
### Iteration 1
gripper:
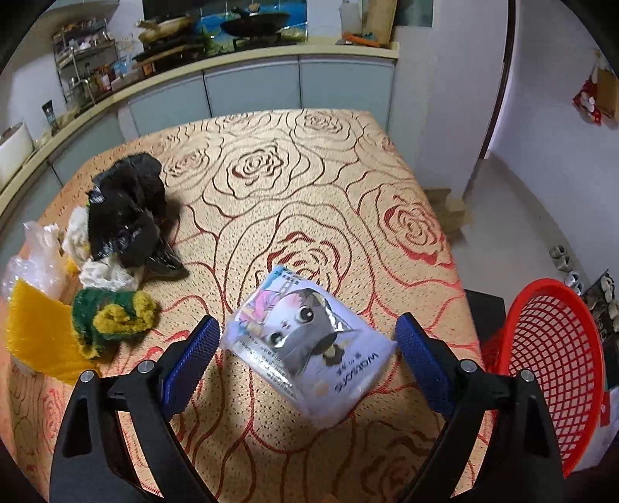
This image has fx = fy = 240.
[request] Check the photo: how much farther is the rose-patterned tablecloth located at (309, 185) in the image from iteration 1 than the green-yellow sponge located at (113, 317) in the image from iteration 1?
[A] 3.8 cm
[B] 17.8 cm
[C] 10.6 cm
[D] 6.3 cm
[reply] [C]
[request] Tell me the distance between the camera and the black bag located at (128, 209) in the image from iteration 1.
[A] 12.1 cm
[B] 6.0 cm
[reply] [A]

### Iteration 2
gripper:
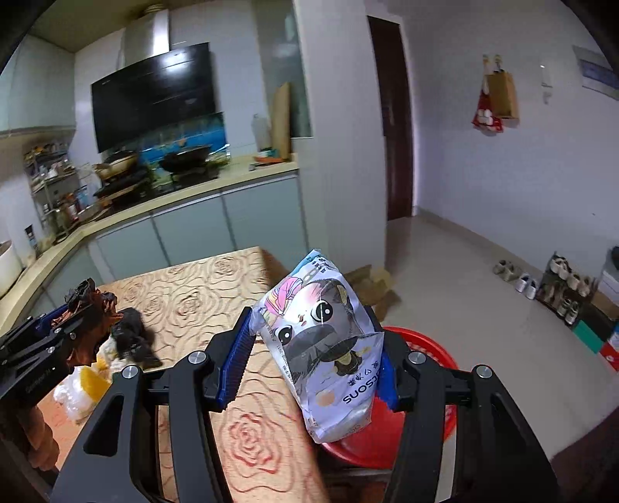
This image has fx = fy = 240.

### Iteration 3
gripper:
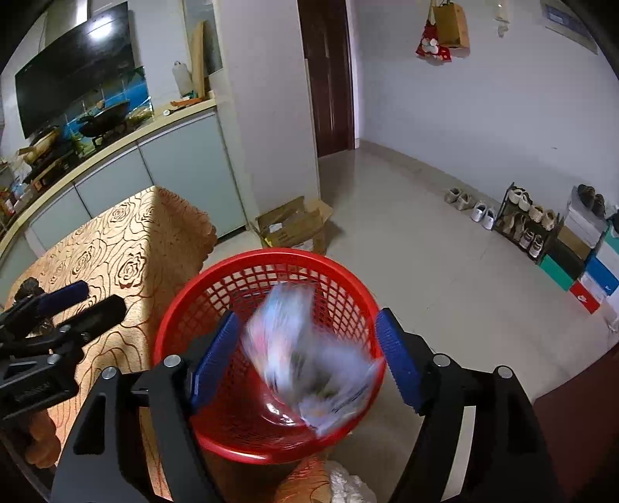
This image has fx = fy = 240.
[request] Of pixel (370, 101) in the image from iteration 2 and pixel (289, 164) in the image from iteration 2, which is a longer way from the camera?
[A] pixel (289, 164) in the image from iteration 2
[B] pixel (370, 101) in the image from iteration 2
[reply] [A]
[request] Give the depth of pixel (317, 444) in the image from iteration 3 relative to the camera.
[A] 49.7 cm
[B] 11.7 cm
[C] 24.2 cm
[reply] [B]
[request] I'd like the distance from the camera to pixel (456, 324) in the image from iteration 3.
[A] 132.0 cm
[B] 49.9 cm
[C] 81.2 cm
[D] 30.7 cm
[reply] [C]
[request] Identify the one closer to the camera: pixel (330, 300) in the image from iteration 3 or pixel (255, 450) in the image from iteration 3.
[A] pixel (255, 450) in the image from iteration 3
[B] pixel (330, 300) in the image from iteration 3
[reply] [A]
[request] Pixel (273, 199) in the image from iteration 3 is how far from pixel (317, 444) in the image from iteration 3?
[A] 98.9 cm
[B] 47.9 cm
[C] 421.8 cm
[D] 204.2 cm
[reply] [A]
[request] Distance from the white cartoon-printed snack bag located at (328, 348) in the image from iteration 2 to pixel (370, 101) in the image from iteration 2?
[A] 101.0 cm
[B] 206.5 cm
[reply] [A]
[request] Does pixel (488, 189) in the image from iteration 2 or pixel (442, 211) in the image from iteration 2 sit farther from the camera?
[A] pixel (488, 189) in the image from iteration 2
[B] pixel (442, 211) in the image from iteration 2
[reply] [B]
